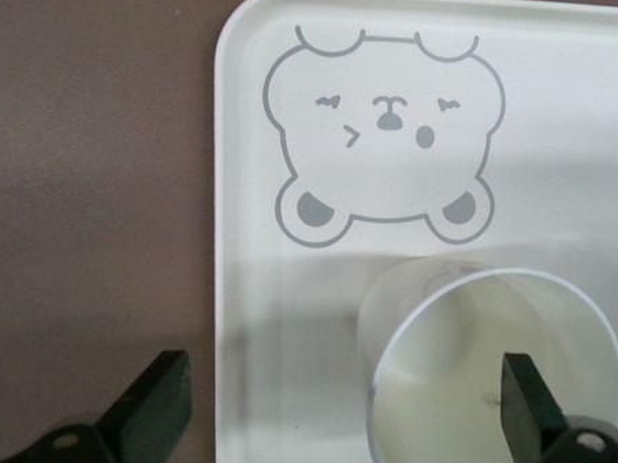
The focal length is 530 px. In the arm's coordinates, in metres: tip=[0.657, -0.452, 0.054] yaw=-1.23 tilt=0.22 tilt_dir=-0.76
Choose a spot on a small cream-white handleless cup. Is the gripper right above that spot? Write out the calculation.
Small cream-white handleless cup: pixel (439, 318)
Going straight down, the gripper lands at: (328, 335)
Gap right in the image: about 0.047 m
Gap up in the image: about 0.004 m
Image right, in the arm's axes = (cos(yaw), sin(yaw)) = (cos(-1.23), sin(-1.23)) = (0.334, -0.942)
Image up, in the arm's axes = (-sin(yaw), cos(yaw)) = (0.942, 0.334)
Move = gap right * image right + gap up * image up = 0.047 * (0.334, -0.942) + 0.004 * (0.942, 0.334) = (0.019, -0.043) m
Goal = tip + move = (0.657, -0.452) + (0.019, -0.043) = (0.676, -0.495) m
Length of the move = sqrt(0.019^2 + (-0.043)^2) = 0.047 m
Lined up (within 0.02 m)? 0.047 >= 0.02, so no
